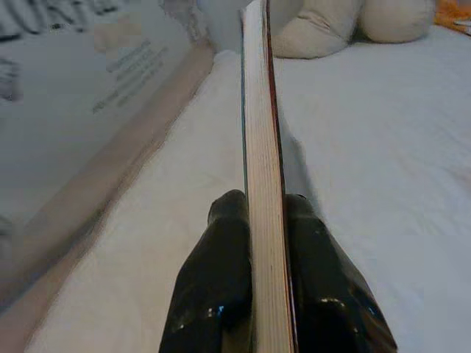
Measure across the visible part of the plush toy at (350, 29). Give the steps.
Physical span ≈ 44.4 cm
Edges: (282, 29), (427, 29)
Apparent span = 427 - 282 = 145 px
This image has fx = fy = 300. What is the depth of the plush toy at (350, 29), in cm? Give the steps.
Distance = focal length * physical span / apparent span = 300 * 44.4 / 145 = 91.9 cm
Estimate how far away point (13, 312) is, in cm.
33.4
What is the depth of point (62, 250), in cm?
40.7
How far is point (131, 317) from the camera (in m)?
0.323
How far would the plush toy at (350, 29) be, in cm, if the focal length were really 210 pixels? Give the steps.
Distance = focal length * physical span / apparent span = 210 * 44.4 / 145 = 64.3 cm
